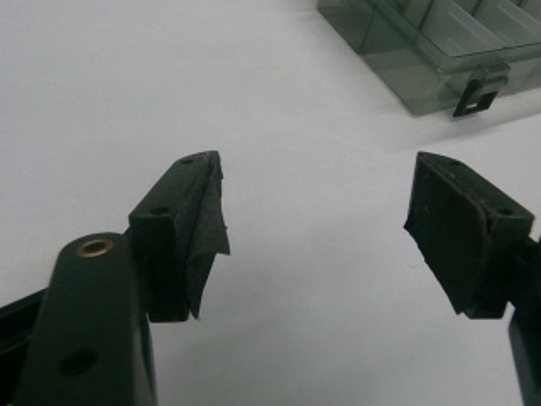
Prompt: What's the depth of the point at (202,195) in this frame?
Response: 94 mm

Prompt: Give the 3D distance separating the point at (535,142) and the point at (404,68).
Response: 98 mm

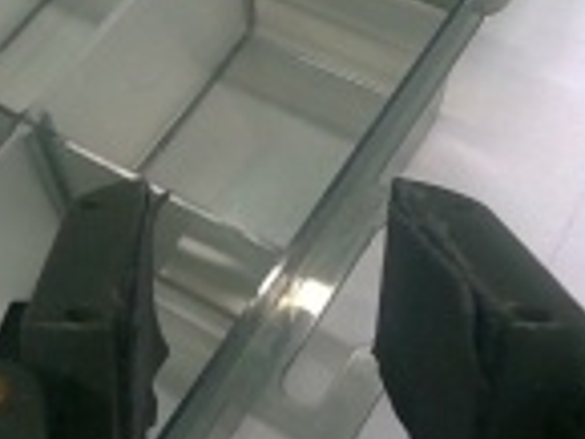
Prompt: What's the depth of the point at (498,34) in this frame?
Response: 198 mm

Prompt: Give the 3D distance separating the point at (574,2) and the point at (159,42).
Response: 97 mm

